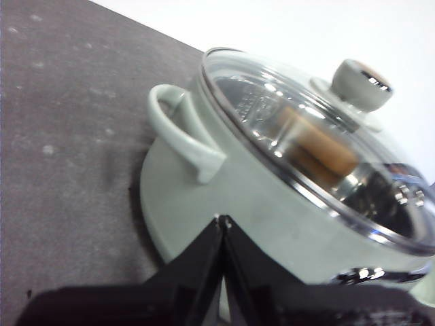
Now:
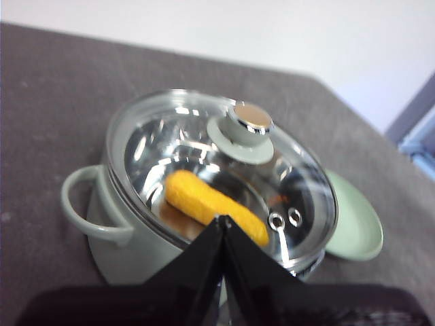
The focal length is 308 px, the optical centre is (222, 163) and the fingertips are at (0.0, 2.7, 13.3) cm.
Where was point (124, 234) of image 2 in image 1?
[213, 161]
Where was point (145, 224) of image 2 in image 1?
[245, 149]
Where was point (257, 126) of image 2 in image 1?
[381, 81]
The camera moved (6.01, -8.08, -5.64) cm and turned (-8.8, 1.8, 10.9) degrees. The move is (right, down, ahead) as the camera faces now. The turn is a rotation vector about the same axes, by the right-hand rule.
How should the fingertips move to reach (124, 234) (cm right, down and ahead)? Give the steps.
Match in image 1: (213, 161)
Lens distortion: small
With the camera's turn undone = (213, 161) rotated by (8.8, -1.8, -10.9) degrees = (198, 116)
Shift in y = 116 - 234 = -118 px
Pixels from centre = 116 - 163 = -47 px
Depth = (focal length · move down - pixels from centre · move ahead) / shift = (308 · (-8.08) - (-47) · (-5.64)) / (-118) = (-2488.64 - 265.08) / (-118) = -2753.72 / (-118) = 23.3 cm
Right of the camera = (x - centre x) · depth / focal length = (124 - 222) · 23.3 / 308 = -7.4 cm
Down from the camera = (y - centre y) · depth / focal length = (234 - 163) · 23.3 / 308 = 5.4 cm
From the fingertips = (right, down, depth) - fingertips = (-7.4, 5.4, 23.3) - (0.0, 2.7, 13.3) = (-7.4, 2.7, 10.0) cm
If I closed now, would that point be between the fingertips? no
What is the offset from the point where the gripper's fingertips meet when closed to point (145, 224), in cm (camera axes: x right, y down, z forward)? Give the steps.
Match in image 1: (245, 149)
Lens distortion: small
With the camera's turn undone = (245, 149) rotated by (8.8, -1.8, -10.9) degrees = (228, 98)
Shift in y = 98 - 224 = -126 px
Pixels from centre = 98 - 163 = -65 px
Depth = (focal length · move down - pixels from centre · move ahead) / shift = (308 · (-8.08) - (-65) · (-5.64)) / (-126) = (-2488.64 - 366.6) / (-126) = -2855.24 / (-126) = 22.7 cm
Right of the camera = (x - centre x) · depth / focal length = (145 - 222) · 22.7 / 308 = -5.7 cm
Down from the camera = (y - centre y) · depth / focal length = (224 - 163) · 22.7 / 308 = 4.5 cm
From the fingertips = (right, down, depth) - fingertips = (-5.7, 4.5, 22.7) - (0.0, 2.7, 13.3) = (-5.7, 1.8, 9.4) cm
If I closed now, would that point be between the fingertips? no
